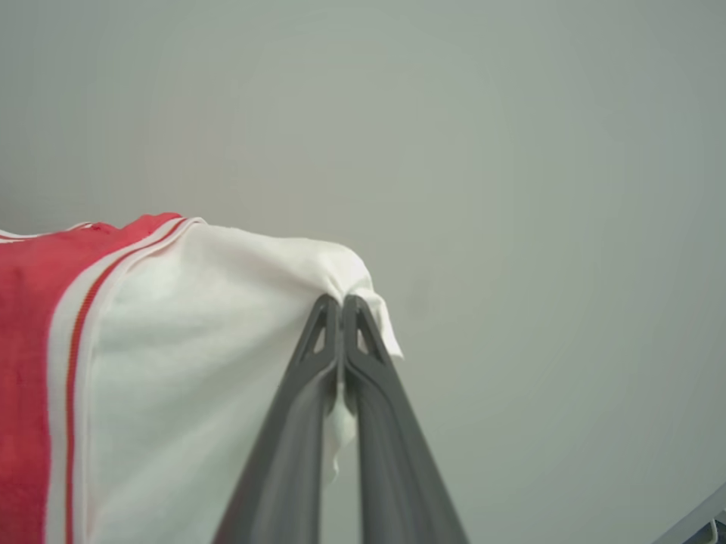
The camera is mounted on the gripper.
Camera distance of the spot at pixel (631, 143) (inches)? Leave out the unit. 12.7
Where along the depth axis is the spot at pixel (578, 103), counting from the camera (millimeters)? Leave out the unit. 311
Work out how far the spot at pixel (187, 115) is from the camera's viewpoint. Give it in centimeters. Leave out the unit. 26.5
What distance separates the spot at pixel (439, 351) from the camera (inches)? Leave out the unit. 12.5
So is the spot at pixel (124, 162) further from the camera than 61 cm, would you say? No.
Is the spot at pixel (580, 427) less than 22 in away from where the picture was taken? Yes.
